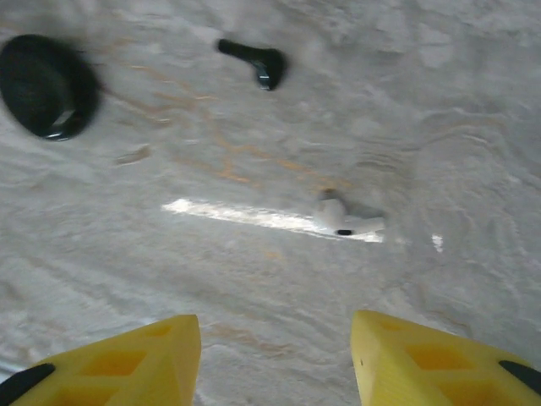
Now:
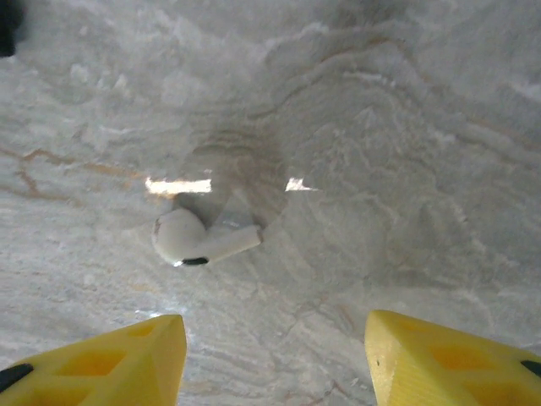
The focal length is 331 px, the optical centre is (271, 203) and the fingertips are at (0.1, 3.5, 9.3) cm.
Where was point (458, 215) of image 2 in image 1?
[513, 228]
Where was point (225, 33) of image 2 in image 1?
[403, 102]
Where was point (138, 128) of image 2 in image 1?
[325, 143]
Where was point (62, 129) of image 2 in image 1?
[272, 136]
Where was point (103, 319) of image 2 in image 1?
[224, 279]
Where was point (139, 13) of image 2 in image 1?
[356, 83]
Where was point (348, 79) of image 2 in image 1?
[465, 138]
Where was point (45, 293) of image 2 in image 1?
[184, 251]
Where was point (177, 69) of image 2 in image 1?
[366, 115]
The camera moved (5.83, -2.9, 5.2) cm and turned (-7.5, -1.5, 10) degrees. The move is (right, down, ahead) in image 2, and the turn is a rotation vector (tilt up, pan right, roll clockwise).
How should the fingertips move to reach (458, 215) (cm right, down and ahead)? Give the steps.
Same point in image 1: (513, 228)
Lens distortion: small
Without the rotation = (513, 228) rotated by (7.5, 1.5, -10) degrees = (525, 141)
Disparity in y = 141 - 215 = -74 px
Pixels from centre = 141 - 203 = -62 px
Depth = (focal length * move down - pixels from centre * move ahead) / disparity = (331 * (-2.9) - (-62) * 5.2) / (-74) = (-959.9 - (-322.4)) / (-74) = -637.5 / (-74) = 8.6 cm
Right of the camera = (x - centre x) * depth / focal length = (458 - 271) * 8.6 / 331 = 4.9 cm
Down from the camera = (y - centre y) * depth / focal length = (215 - 203) * 8.6 / 331 = 0.3 cm
From the fingertips = (right, down, depth) - fingertips = (4.9, 0.3, 8.6) - (0.1, 3.5, 9.3) = (4.8, -3.2, -0.7) cm
If I closed now, would that point be between the fingertips? no
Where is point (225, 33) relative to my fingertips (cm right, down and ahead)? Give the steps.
Same point in image 1: (403, 102)
Lens distortion: small
Without the rotation = (403, 102) rotated by (7.5, 1.5, -10) degrees = (396, 27)
Disparity in x = 396 - 225 = 171 px
Pixels from centre = 396 - 271 = 125 px
Depth = (focal length * move right - pixels from centre * move ahead) / disparity = (331 * 5.83 - 125 * 5.2) / 171 = (1929.73 - 650) / 171 = 1279.73 / 171 = 7.5 cm
Right of the camera = (x - centre x) * depth / focal length = (225 - 271) * 7.5 / 331 = -1.0 cm
Down from the camera = (y - centre y) * depth / focal length = (33 - 203) * 7.5 / 331 = -3.9 cm
From the fingertips = (right, down, depth) - fingertips = (-1.0, -3.9, 7.5) - (0.1, 3.5, 9.3) = (-1.1, -7.4, -1.8) cm
If I closed now, would that point be between the fingertips? no
